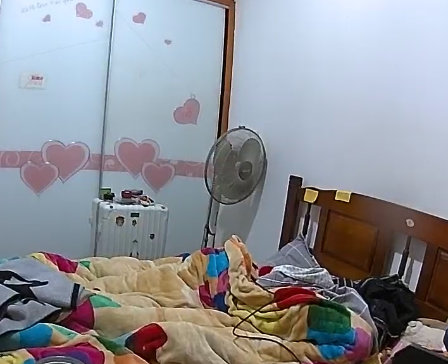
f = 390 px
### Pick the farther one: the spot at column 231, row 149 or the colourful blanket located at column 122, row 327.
The spot at column 231, row 149

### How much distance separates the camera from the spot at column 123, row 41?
2.29 meters

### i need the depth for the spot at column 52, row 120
2.14 meters

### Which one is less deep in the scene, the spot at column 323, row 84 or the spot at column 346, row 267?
The spot at column 346, row 267

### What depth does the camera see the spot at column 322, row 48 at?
1.91 meters

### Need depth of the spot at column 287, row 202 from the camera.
2.03 meters

